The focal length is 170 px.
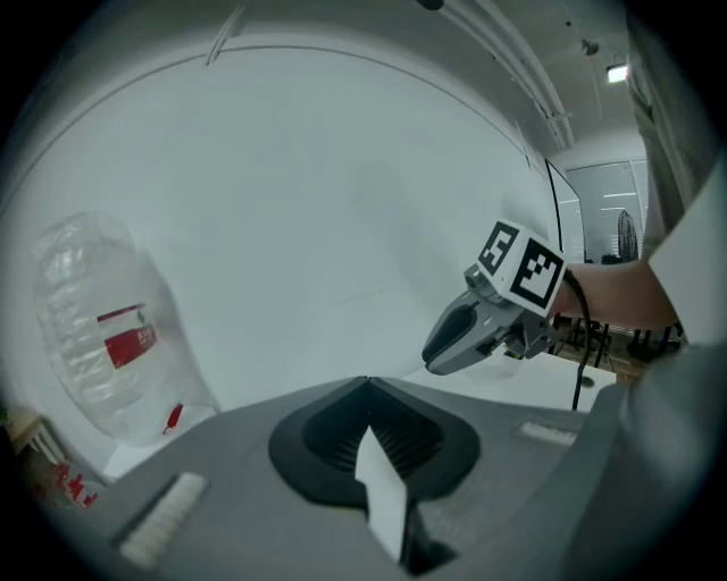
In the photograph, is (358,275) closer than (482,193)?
Yes

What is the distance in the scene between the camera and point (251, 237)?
373 millimetres

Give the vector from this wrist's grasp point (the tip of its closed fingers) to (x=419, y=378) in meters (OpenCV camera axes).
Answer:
(0.181, 0.253, 0.441)

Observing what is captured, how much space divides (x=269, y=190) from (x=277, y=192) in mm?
22

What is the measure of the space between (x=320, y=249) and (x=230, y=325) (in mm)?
313

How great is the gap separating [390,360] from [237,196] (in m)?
0.67

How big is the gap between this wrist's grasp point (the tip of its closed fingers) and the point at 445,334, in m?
0.15

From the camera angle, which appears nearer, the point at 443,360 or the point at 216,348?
the point at 443,360

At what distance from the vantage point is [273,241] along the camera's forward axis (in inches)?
15.60

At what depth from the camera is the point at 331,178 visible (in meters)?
0.43

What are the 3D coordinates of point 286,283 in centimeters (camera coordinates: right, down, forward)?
(-20.5, -2.2, 42.1)

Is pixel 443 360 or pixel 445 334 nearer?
pixel 443 360

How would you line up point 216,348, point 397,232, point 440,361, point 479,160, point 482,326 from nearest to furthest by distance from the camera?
point 482,326 < point 440,361 < point 216,348 < point 397,232 < point 479,160

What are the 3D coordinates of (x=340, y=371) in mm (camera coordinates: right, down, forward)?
(-79, 246, 494)

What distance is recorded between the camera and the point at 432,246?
598 millimetres

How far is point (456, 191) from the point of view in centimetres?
63.2

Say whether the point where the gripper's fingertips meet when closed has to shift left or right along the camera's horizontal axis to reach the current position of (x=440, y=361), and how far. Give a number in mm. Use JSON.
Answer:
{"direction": "right", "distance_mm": 80}

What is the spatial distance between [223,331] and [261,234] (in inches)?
10.67

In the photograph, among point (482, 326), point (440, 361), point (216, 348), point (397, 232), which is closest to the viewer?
point (482, 326)

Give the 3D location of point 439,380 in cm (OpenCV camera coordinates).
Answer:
(24.6, 30.2, 51.5)

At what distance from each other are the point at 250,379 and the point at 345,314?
0.33 m

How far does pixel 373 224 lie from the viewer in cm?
50.0

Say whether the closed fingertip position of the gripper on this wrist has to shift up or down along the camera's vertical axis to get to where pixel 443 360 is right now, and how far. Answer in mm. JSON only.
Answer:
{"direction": "down", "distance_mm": 27}

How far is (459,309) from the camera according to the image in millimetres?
214

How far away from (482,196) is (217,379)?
128.9cm

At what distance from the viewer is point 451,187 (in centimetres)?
61.9

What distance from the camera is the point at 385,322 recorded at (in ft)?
1.79
